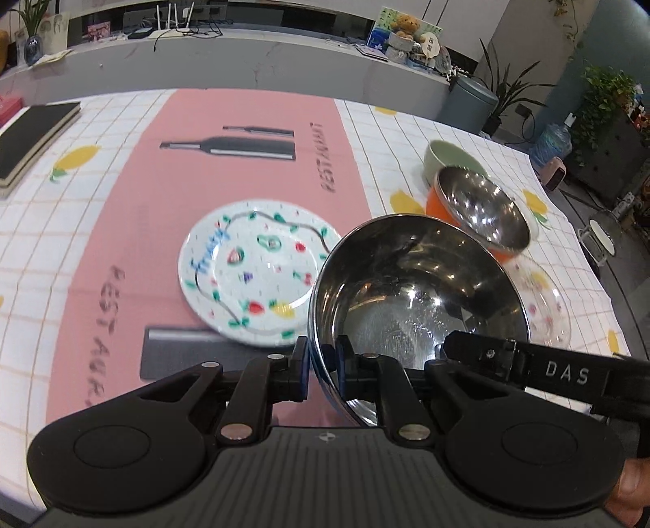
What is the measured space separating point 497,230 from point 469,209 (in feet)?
0.14

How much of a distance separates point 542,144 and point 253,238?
266.8cm

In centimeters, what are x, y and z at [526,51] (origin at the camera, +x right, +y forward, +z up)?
(137.7, 131.3, 150.6)

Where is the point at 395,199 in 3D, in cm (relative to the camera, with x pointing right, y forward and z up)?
(8.7, 36.9, 9.0)

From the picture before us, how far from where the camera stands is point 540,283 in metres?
0.35

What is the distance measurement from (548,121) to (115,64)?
9.997ft

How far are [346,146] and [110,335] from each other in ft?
1.24

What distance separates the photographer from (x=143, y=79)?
1.08 m

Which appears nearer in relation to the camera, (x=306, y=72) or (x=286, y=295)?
(x=286, y=295)

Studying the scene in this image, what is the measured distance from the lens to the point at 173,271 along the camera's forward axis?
23.6 cm

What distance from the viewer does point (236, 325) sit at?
0.21m

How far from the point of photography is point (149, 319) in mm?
206

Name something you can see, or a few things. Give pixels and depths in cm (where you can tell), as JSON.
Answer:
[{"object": "pink mat", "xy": [122, 228], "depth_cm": 24.5}, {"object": "black book", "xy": [33, 138]}, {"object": "painted white plate", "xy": [252, 276], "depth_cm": 24.5}]

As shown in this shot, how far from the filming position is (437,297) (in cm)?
18.7

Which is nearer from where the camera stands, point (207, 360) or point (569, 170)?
point (207, 360)

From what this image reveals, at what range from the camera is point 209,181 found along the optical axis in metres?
0.31

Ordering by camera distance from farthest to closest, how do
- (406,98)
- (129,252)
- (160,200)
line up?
(406,98), (160,200), (129,252)

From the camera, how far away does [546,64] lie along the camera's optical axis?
4.517 feet
